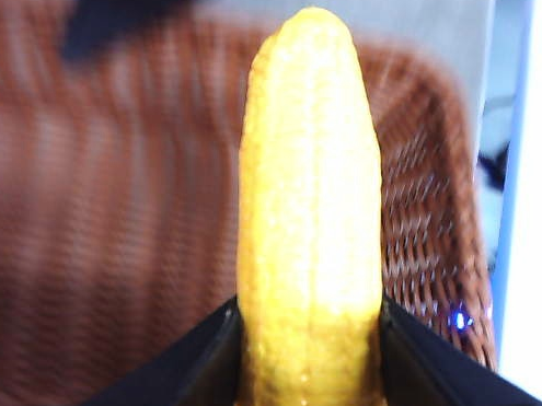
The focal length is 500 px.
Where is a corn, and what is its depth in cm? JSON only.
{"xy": [310, 222], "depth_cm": 10.8}
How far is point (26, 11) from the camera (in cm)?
21.4
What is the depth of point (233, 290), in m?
0.246
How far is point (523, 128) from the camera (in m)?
0.366
